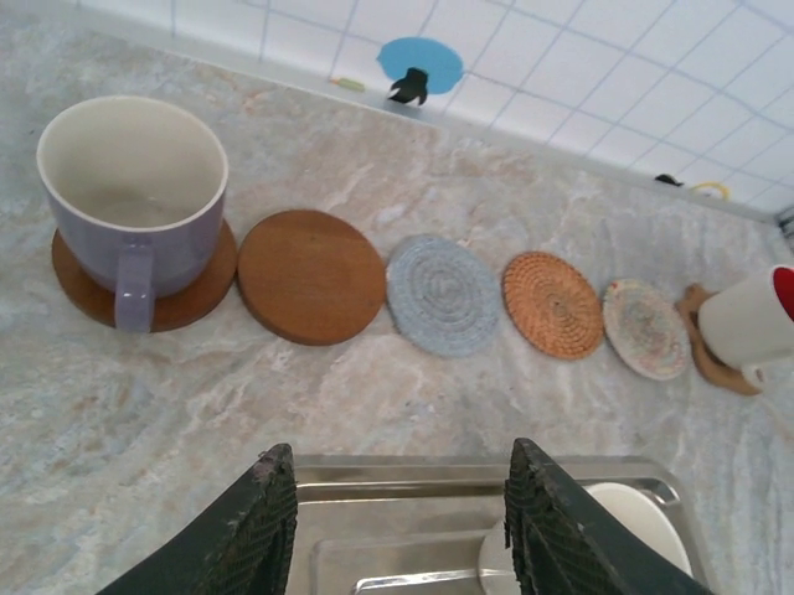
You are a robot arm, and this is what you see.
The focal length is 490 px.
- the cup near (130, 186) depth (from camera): 30.5 centimeters
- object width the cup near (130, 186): 9.4 centimeters
